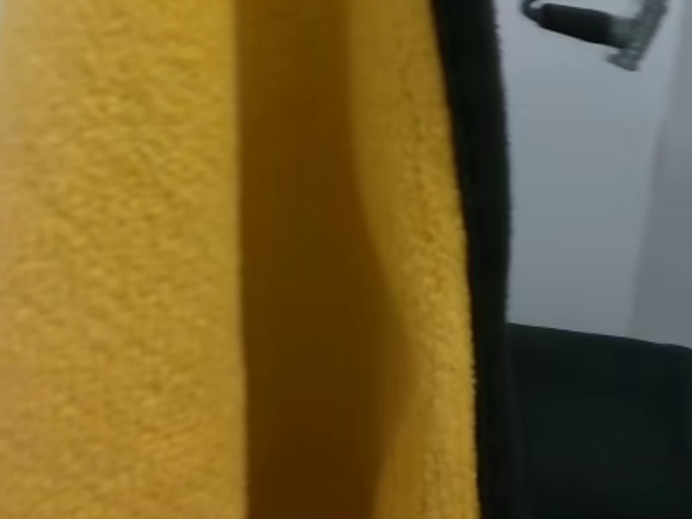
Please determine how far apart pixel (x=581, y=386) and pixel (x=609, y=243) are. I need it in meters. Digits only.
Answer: 0.110
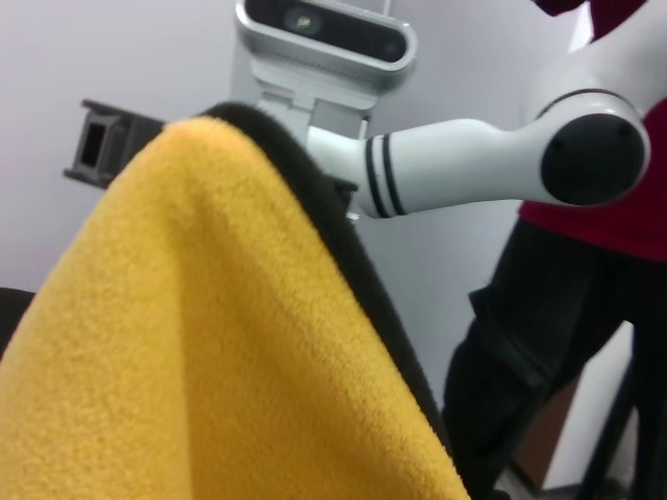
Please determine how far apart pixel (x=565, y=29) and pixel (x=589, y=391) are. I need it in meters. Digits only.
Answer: 0.887
